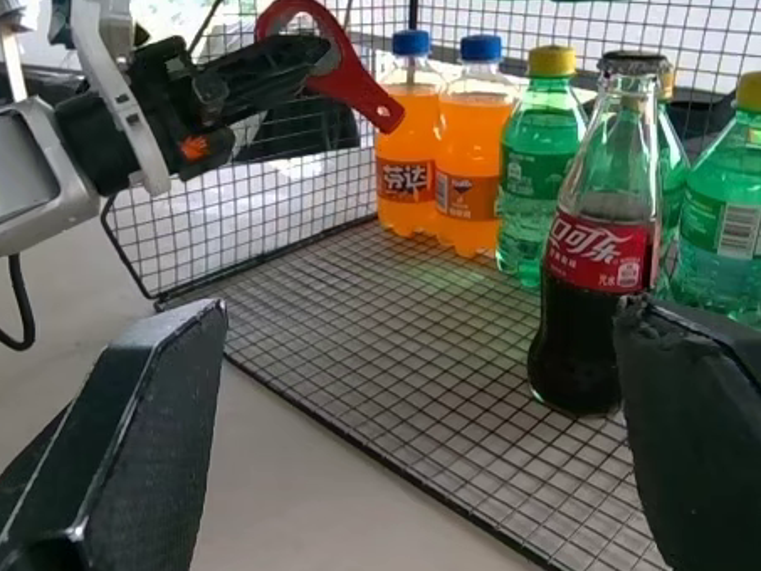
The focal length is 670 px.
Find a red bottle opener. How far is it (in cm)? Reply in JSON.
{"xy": [340, 78], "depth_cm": 36.9}
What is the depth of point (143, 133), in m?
0.296
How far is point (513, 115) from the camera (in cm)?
43.6
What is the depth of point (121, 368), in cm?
7.3
